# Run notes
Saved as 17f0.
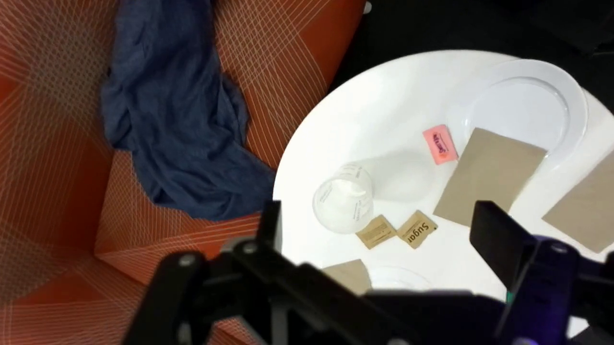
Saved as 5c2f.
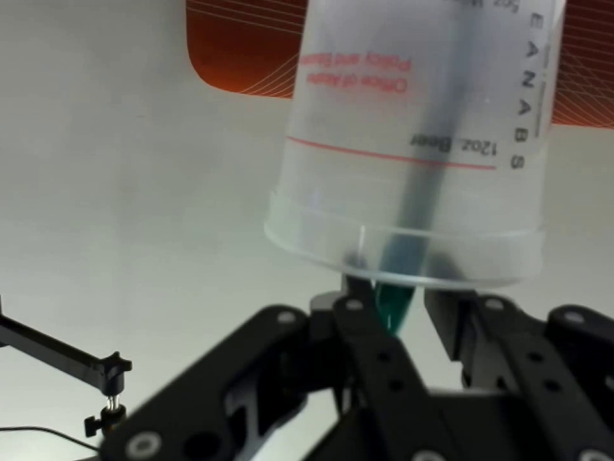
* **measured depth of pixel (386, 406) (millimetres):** 82
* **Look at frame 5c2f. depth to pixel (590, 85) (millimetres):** 779
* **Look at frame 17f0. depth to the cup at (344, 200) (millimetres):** 591
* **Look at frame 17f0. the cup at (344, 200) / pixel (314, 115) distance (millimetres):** 152
